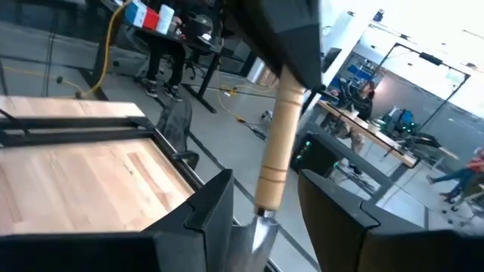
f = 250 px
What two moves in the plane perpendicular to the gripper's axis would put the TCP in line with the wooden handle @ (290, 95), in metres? right: 0.016 m / up: 0.026 m
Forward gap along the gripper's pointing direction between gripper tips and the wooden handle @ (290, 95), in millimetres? 57 mm
